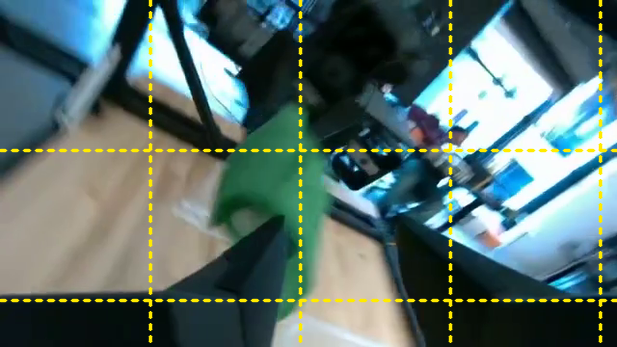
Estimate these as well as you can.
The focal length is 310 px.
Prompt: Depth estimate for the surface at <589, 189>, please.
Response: Relative to the camera, the surface at <589, 189> sits at a depth of 3.26 m.

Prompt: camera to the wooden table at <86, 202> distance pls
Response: The estimated depth of the wooden table at <86, 202> from the camera is 0.41 m.

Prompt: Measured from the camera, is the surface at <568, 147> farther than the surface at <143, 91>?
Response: yep

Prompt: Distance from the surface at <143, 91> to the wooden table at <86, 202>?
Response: As the crow flies, the wooden table at <86, 202> to the surface at <143, 91> is 0.31 m.

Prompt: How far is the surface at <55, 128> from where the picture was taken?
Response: Looking through the camera, the surface at <55, 128> is about 0.46 m away.

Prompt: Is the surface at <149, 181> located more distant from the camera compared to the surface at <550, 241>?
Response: nope

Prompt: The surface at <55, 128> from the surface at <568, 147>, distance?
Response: The distance separating the surface at <55, 128> and the surface at <568, 147> is roughly 4.32 m.

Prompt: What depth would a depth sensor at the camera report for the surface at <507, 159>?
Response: The surface at <507, 159> appears at a camera distance of 3.53 m.

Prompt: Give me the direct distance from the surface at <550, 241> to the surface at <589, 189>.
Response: The surface at <589, 189> lies at a distance from the surface at <550, 241> of about 0.66 m.

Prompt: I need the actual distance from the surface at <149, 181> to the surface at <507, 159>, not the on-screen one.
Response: From the surface at <149, 181> to the surface at <507, 159> it is 3.90 m.

